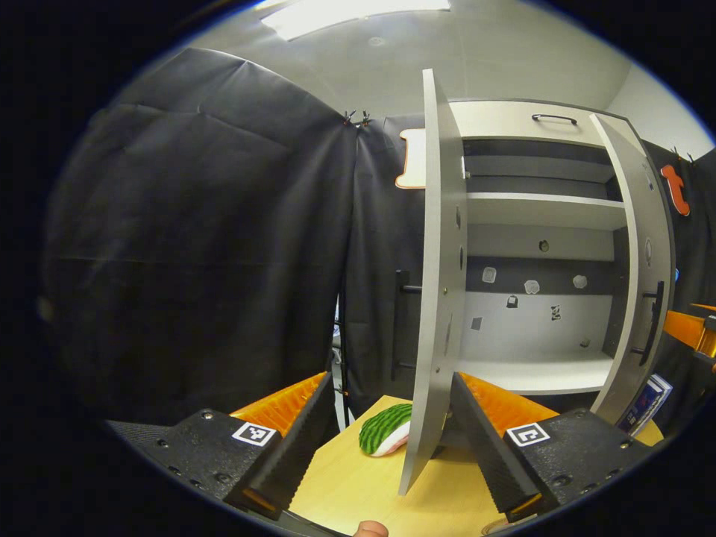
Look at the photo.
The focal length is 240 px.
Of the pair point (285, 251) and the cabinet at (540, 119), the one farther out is point (285, 251).
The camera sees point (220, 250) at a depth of 47.1 centimeters.
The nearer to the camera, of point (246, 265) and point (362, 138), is point (246, 265).
